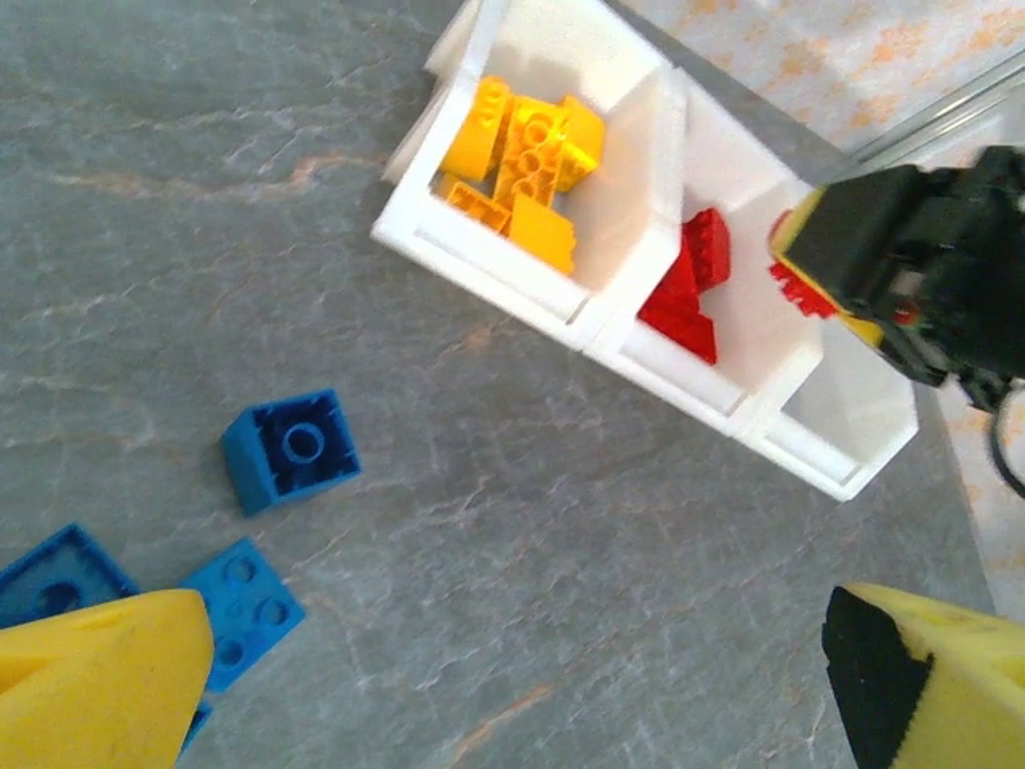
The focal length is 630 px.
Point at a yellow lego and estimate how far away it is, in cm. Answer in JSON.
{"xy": [538, 231], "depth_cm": 32.1}
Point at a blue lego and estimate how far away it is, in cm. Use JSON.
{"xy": [290, 449], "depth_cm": 21.1}
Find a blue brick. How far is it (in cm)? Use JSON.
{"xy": [66, 575], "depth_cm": 18.1}
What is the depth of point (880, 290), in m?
0.245
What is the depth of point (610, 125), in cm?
38.2
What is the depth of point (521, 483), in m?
0.308
